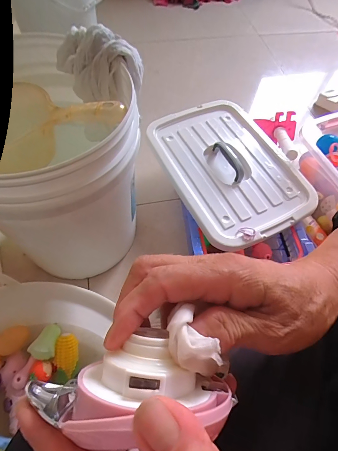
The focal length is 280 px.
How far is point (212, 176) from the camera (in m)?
0.65
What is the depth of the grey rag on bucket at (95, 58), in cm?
43.2
